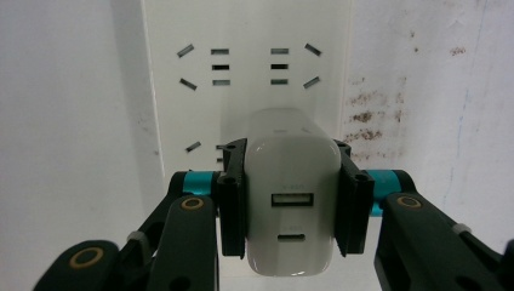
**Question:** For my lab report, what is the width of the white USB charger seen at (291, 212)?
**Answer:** The physical width of the white USB charger seen at (291, 212) comes out to 2.8 cm.

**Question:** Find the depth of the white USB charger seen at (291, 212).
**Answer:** Measured from the camera, the white USB charger seen at (291, 212) is 8.4 cm away.

